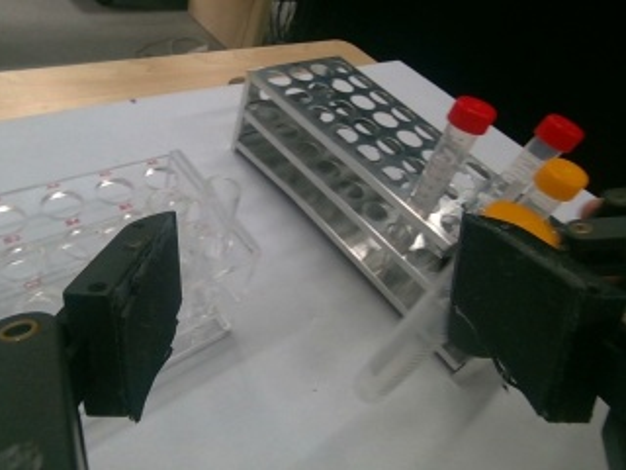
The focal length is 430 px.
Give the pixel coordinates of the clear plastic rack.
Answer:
[6, 243]

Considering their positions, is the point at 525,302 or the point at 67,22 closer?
the point at 525,302

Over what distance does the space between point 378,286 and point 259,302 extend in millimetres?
81

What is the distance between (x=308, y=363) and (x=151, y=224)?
0.175 metres

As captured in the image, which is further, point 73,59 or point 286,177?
point 73,59

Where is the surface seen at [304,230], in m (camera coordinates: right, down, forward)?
(-0.007, -0.004, 0.320)

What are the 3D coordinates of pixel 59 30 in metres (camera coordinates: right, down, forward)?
(-1.068, -0.864, 1.690)

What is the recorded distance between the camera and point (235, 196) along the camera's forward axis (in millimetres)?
164

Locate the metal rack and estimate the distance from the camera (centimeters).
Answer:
[329, 128], 28.4 centimeters

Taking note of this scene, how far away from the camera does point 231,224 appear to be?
0.646 feet

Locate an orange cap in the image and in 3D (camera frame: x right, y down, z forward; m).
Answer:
(560, 177), at (0.118, -0.028, 0.214)

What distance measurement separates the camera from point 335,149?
10.81 inches

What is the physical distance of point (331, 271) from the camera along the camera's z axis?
0.989 ft

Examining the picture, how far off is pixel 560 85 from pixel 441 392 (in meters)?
0.879

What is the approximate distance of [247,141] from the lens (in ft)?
1.116

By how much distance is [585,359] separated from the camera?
7.1 cm

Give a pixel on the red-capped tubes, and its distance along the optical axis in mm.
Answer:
(470, 116), 216 mm

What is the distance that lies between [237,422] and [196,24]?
2308mm

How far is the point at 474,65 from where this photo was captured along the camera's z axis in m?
1.043

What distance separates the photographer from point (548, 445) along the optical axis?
26.1cm
